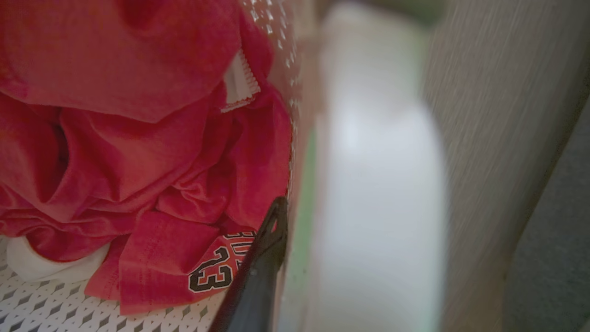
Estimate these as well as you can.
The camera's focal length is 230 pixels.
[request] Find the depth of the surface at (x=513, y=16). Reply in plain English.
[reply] Relative to the camera, the surface at (x=513, y=16) sits at a depth of 5.9 inches.
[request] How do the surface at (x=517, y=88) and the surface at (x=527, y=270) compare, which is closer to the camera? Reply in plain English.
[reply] When the surface at (x=517, y=88) and the surface at (x=527, y=270) are compared by distance to the camera, the closer is the surface at (x=517, y=88).
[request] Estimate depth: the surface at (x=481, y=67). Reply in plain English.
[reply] The depth of the surface at (x=481, y=67) is 6.3 inches.
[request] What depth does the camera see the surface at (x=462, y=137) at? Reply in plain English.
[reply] The range from the camera to the surface at (x=462, y=137) is 6.9 inches.
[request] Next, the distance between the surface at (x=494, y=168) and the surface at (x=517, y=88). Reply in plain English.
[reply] Between the surface at (x=494, y=168) and the surface at (x=517, y=88), the distance is 2.5 inches.
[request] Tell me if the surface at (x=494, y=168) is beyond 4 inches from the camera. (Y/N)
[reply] Y.
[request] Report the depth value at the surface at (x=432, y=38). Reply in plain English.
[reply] Looking through the camera, the surface at (x=432, y=38) is about 6.5 inches away.
